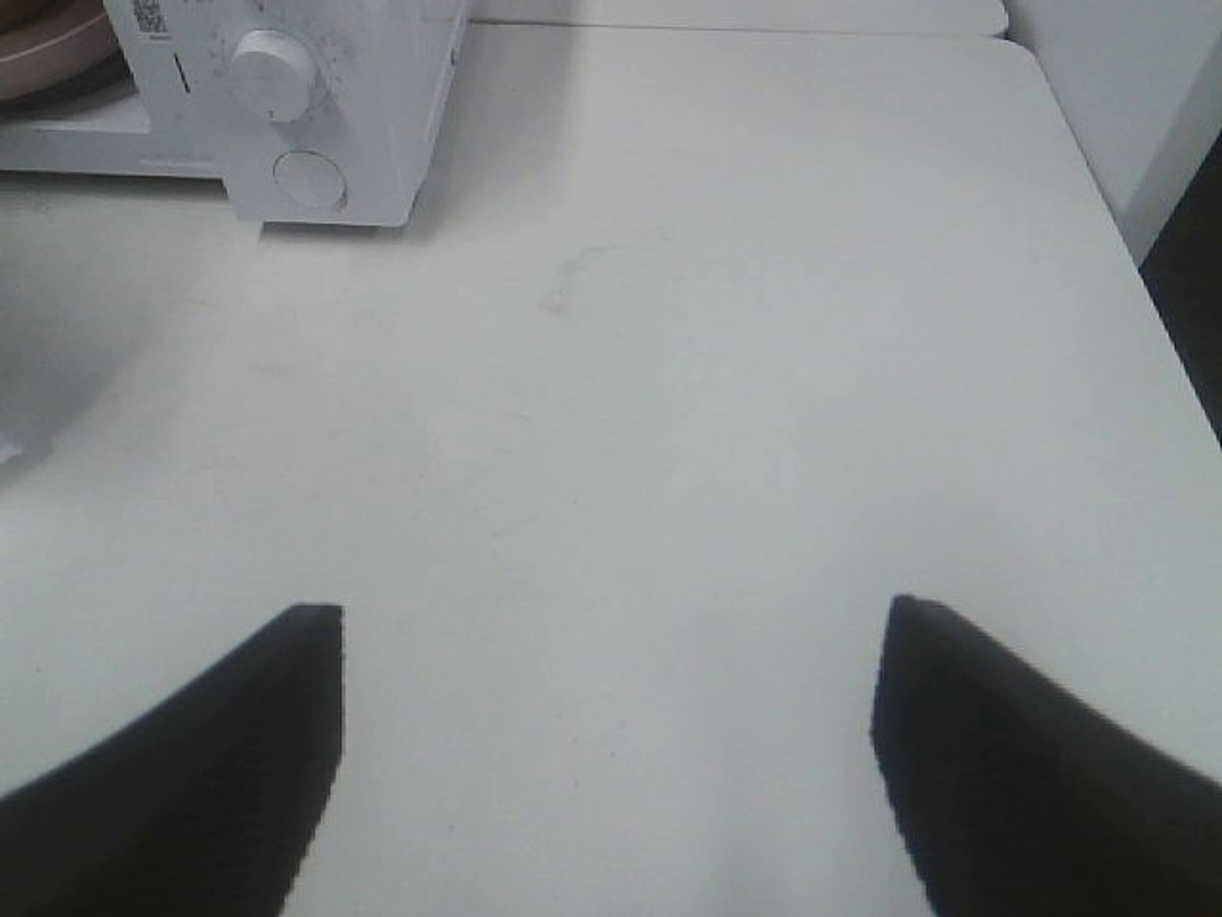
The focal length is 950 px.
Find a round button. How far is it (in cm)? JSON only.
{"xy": [273, 71], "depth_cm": 42.6}
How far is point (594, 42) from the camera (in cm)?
66.2
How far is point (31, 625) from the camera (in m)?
0.381
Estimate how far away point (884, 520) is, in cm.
41.6
